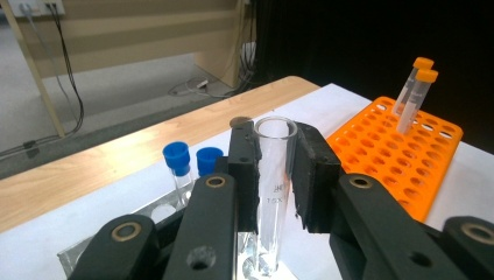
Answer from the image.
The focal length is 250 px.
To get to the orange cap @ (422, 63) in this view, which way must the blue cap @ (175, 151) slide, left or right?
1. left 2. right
2. right
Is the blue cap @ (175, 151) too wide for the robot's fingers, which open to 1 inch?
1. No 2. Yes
1. No
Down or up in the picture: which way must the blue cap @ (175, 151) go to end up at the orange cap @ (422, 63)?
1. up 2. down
1. up
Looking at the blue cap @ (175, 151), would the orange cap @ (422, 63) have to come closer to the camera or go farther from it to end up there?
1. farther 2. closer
2. closer
